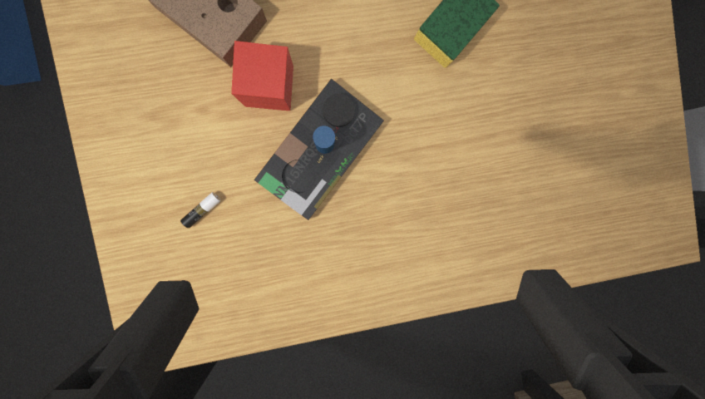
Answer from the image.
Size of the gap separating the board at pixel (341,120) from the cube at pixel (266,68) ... 1.8 cm
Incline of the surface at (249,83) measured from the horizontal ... 0°
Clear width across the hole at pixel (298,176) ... 4.0 cm
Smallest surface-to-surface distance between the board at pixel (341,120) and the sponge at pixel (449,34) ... 10.5 cm
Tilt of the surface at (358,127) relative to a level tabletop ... 0°
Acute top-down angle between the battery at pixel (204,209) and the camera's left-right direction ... 42°
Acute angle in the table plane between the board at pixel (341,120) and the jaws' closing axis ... 51°
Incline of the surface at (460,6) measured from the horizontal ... 0°
